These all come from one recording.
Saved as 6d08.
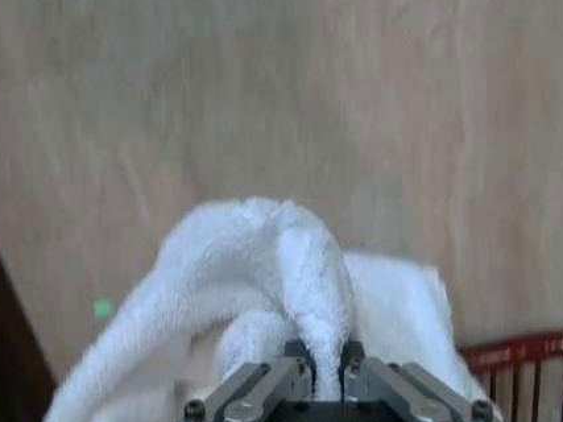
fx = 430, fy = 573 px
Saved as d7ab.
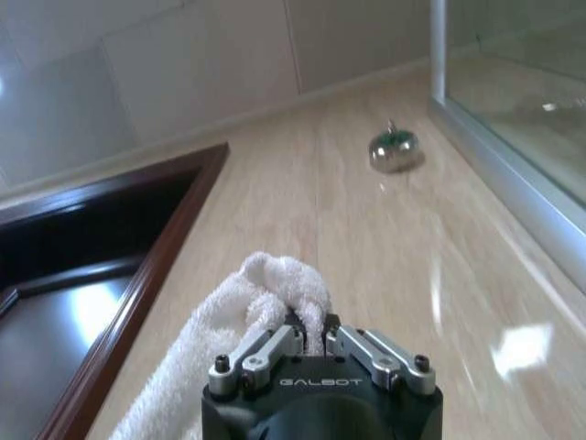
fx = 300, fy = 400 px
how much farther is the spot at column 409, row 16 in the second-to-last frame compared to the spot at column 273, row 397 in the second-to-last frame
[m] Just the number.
0.129
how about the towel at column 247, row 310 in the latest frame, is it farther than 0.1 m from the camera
yes
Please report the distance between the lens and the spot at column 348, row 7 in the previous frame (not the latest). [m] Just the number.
0.272
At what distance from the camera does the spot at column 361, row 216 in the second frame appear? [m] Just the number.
0.429
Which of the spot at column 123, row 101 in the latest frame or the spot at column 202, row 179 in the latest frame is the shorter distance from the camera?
spot at column 202, row 179 in the latest frame
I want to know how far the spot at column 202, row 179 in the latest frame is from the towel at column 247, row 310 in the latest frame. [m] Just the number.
0.533
